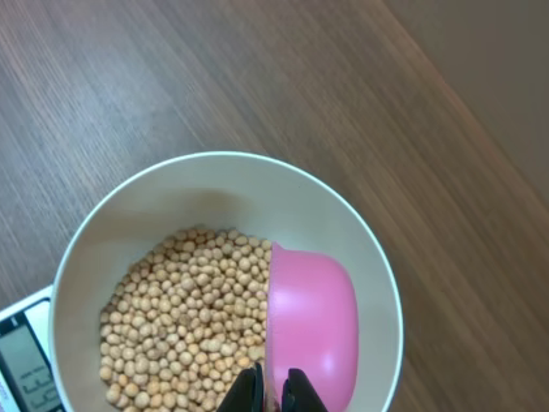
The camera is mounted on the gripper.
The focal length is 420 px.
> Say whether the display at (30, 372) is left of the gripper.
yep
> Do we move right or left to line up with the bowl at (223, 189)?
left
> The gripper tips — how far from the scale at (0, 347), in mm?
around 219 millimetres
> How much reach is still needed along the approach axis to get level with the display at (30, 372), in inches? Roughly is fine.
around 4 inches
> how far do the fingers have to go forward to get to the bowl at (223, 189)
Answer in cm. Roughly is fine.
around 16 centimetres
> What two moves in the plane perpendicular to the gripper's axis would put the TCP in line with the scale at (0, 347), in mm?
left 159 millimetres; down 90 millimetres
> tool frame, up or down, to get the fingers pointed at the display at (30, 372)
down
